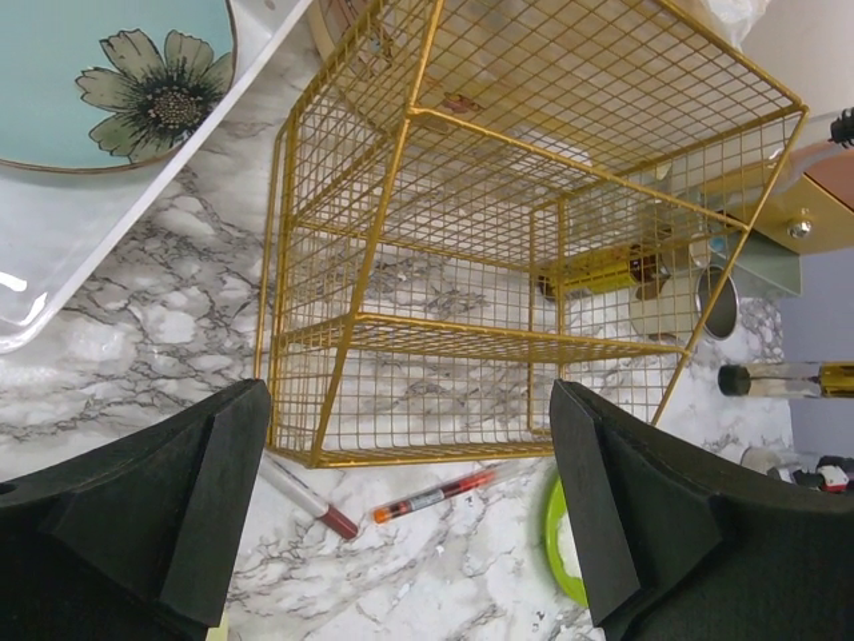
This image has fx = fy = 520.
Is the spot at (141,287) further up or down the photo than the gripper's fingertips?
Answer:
up
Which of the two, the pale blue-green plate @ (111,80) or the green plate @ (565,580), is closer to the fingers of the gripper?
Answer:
the pale blue-green plate
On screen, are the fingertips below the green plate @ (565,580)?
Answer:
no
